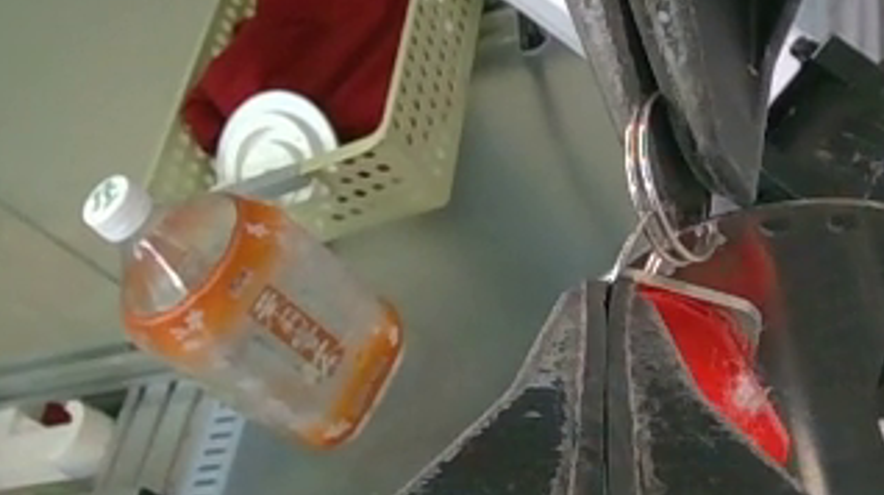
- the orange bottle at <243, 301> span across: 94 mm
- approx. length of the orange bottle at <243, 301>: 195 mm
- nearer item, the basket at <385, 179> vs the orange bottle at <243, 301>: the orange bottle
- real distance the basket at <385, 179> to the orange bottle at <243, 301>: 167 mm
